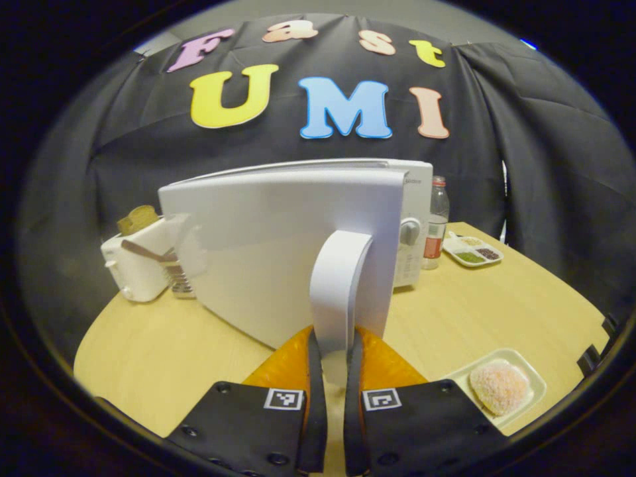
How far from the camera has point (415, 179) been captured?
0.925 ft

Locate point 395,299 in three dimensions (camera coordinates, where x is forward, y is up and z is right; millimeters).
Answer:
(366, -131, 146)

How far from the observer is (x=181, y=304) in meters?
0.369

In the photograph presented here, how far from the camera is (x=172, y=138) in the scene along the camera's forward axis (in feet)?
1.819

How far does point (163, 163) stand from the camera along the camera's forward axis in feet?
1.908

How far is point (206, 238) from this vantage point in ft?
0.662

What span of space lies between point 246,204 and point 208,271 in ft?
0.498

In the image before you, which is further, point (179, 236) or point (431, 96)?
point (431, 96)

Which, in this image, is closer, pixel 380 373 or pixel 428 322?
pixel 380 373

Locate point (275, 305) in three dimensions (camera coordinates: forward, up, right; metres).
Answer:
(0.180, -0.069, -0.039)

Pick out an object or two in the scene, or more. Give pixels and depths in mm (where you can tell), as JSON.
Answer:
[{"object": "small white rectangular tray", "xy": [527, 404]}, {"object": "pale wooden table", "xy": [493, 311], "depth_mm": 272}, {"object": "broad white microwave door", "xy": [268, 245], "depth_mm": 148}, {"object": "round pinkish crumb-coated cake", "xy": [499, 385]}, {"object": "white toaster", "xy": [139, 262]}, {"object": "clear plastic bottle", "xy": [438, 222]}]

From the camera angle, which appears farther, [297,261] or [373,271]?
[297,261]

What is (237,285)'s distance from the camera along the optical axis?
0.679 ft

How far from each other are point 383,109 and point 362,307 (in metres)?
0.875

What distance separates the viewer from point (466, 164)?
0.749 metres

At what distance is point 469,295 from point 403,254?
18.5cm

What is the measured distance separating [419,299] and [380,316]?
0.928 ft

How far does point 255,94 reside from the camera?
574 mm
